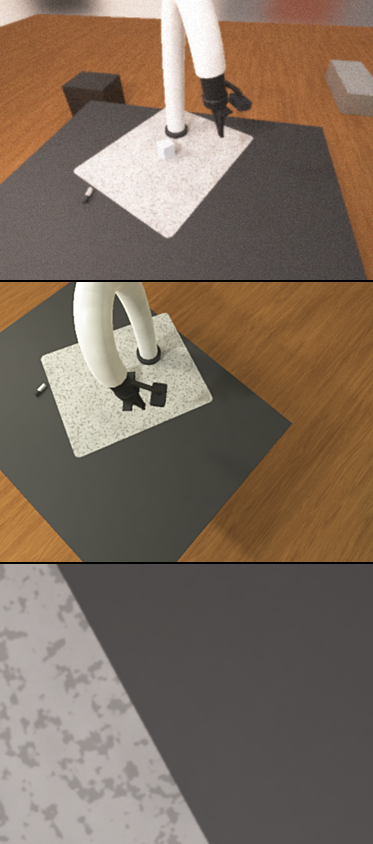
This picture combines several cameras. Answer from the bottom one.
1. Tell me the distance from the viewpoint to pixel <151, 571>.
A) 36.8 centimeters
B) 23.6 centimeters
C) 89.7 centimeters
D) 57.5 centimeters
B
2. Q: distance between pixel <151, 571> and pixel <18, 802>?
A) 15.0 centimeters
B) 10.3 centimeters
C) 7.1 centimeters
B
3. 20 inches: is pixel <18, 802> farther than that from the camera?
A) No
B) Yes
A
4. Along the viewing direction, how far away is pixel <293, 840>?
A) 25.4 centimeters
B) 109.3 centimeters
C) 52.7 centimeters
A
